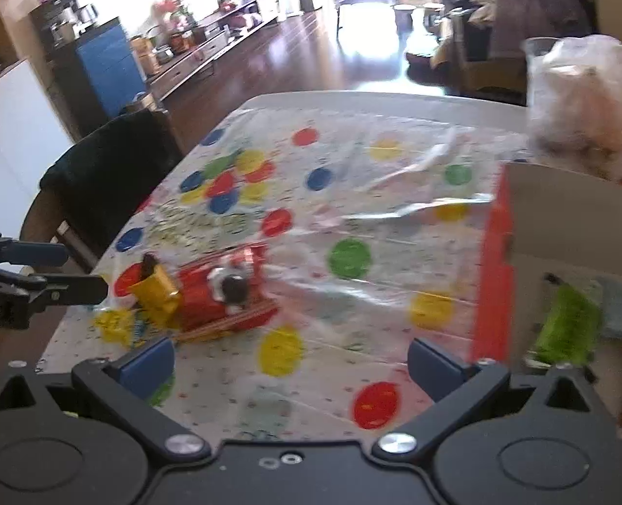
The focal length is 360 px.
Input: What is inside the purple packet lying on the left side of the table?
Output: The packet is red, not purple; its contents aren't visible.
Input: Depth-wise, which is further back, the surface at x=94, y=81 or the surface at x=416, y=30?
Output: surface at x=416, y=30
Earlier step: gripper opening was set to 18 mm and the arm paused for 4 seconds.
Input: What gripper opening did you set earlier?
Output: I set the gripper opening to 18 mm.
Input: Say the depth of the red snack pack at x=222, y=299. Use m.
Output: 0.32
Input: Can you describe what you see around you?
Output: I'm looking over a table with a polka-dot cover, with shiny packets on the left and an open box holding a green item on the right. Black gripper parts are in the foreground. Behind the table are a chair, a wooden floor and a brightly lit room with shelves along one side.
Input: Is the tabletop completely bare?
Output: No, there are packets and a box on it.
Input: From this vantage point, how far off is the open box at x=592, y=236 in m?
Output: 0.28
